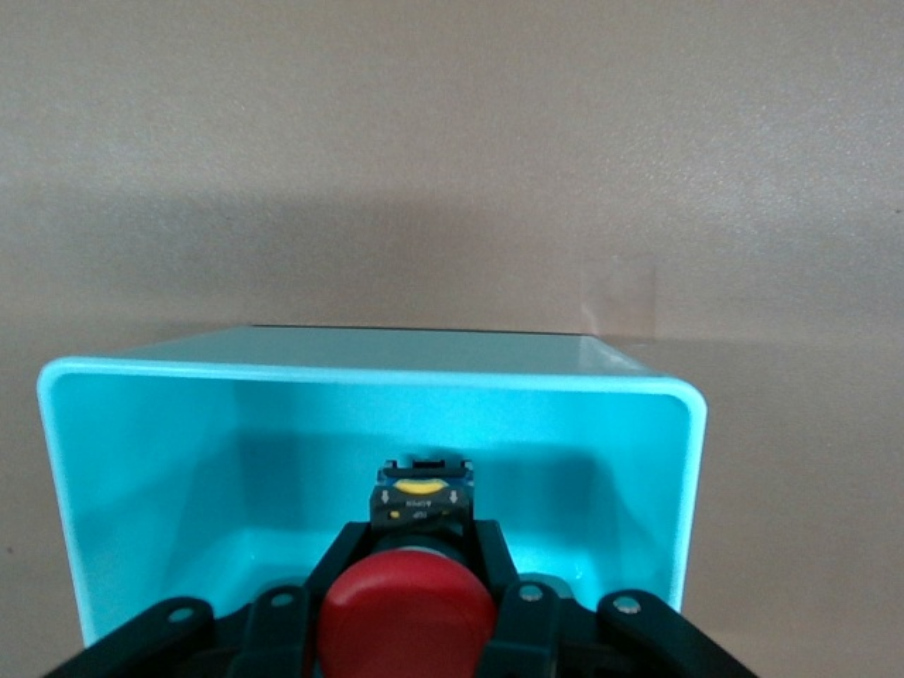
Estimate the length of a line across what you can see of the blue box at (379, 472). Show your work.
True span ≈ 14.2 cm
Edges: (57, 492), (700, 453)
Apparent span = √((700 - 57)² + (492 - 453)²) = 644 px
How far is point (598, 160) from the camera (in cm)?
16.7
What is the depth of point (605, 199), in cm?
16.9
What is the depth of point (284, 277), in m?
0.182
